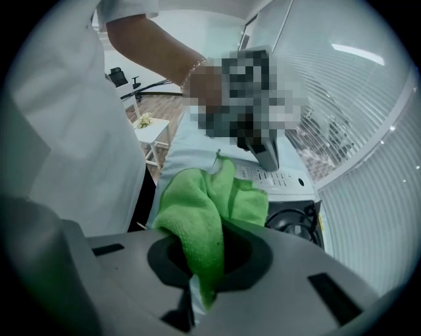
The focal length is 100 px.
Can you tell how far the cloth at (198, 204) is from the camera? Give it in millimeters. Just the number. 93
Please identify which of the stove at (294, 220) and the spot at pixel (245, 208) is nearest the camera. spot at pixel (245, 208)
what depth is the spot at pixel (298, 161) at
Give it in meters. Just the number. 0.393
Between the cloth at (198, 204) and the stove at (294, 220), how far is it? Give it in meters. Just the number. 0.171
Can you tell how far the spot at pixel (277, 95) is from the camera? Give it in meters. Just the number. 0.083
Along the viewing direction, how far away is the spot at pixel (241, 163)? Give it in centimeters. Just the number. 17.7
